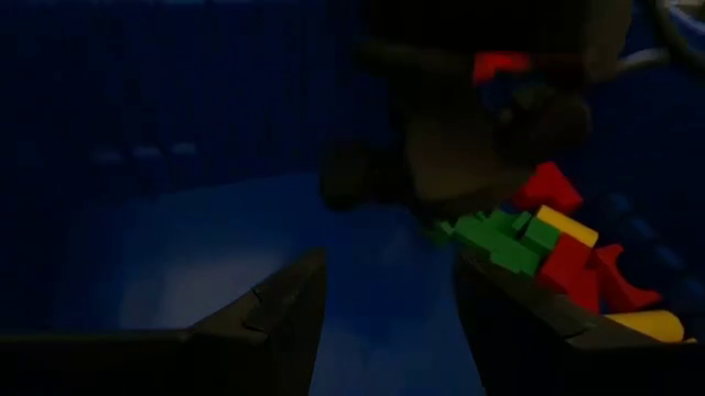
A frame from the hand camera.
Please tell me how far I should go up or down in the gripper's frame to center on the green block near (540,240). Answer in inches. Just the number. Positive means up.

-4.3

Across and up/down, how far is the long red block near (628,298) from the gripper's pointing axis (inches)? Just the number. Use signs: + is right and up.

[9.6, -5.8]

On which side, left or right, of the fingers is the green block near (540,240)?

right

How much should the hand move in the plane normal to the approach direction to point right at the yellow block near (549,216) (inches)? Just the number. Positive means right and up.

[7.6, -3.7]

